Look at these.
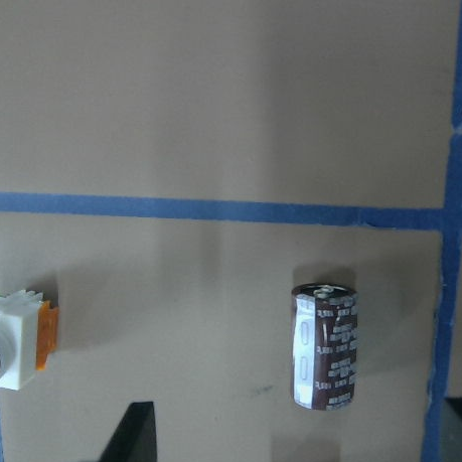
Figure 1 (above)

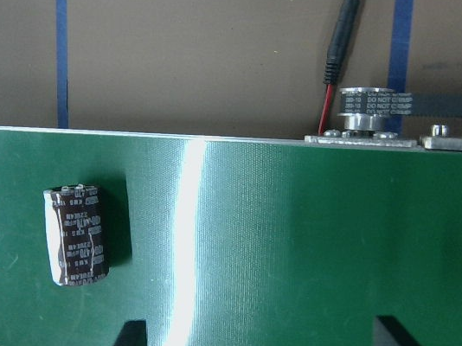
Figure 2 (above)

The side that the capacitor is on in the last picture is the left.
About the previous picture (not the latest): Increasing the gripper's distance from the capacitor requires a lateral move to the left.
